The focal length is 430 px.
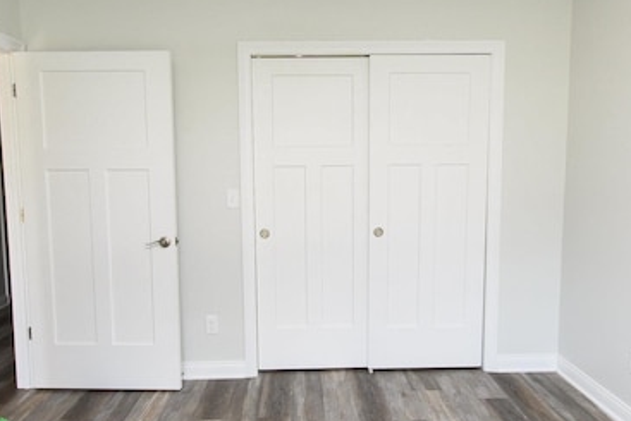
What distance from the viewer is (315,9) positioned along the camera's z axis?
2.51 m

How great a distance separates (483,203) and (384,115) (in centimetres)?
82

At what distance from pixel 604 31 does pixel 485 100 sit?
664mm

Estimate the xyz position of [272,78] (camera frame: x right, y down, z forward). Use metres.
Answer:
(-0.26, -0.79, 2.56)

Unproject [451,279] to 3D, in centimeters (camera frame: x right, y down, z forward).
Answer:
(85, 43, 271)

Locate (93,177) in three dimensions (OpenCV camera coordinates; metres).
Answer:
(-1.26, -0.19, 2.46)

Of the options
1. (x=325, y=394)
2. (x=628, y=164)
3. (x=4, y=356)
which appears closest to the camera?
(x=628, y=164)

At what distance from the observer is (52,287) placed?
2.53m

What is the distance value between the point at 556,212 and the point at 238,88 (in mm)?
2077

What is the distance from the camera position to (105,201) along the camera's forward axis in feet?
8.11

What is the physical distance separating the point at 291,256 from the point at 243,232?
1.09 ft

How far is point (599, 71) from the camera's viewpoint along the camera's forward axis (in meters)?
2.32

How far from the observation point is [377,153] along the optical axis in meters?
2.60

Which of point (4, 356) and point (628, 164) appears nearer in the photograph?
point (628, 164)

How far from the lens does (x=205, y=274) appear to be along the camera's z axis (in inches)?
104

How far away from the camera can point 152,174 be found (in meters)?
2.44

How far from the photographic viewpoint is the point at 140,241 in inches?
98.0

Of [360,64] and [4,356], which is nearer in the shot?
[360,64]

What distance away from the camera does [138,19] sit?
2.49 m

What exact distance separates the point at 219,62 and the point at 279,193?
84 cm

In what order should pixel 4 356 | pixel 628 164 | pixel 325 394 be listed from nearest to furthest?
pixel 628 164
pixel 325 394
pixel 4 356

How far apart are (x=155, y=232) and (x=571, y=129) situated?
2520 mm

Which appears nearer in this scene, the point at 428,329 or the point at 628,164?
the point at 628,164
